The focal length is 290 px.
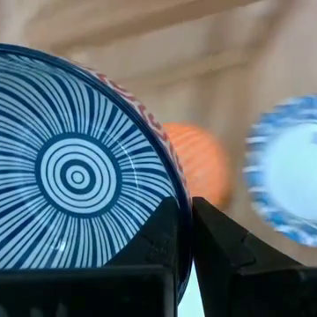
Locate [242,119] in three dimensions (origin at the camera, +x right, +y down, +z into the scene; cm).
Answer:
(11.5, -5.3, 38.9)

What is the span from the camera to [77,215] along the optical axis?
0.148 m

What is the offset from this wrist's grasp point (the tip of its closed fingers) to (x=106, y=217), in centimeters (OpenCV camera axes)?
(-3.6, 0.9, 3.3)

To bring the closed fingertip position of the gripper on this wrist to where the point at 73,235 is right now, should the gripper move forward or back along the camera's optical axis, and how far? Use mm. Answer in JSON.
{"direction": "forward", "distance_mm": 39}

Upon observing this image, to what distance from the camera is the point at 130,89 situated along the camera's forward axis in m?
0.407

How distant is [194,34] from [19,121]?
343 millimetres

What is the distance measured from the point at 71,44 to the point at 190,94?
0.194m

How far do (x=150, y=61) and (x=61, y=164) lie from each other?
0.307m

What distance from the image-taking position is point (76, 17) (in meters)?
0.429

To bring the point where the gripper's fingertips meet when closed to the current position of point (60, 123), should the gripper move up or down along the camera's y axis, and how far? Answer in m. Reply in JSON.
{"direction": "up", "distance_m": 0.036}

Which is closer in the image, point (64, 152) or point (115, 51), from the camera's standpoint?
point (64, 152)

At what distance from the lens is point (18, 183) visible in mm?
147

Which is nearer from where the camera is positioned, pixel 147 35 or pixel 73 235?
pixel 73 235

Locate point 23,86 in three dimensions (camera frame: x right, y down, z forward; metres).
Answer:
(-0.056, -0.030, 0.119)

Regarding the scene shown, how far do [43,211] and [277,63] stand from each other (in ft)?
1.215

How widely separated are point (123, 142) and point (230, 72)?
1.036 feet

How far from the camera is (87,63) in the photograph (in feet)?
1.374

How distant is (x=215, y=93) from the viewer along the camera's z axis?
0.396m

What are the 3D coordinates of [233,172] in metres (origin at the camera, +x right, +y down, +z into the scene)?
(0.102, 0.019, 0.388)

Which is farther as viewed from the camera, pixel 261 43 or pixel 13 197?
pixel 261 43

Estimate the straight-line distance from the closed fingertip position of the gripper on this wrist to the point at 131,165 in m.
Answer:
0.035

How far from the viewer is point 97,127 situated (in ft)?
0.415

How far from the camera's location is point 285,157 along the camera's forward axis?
1.245 ft

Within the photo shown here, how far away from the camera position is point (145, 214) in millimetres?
134

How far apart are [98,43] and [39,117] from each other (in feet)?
1.084
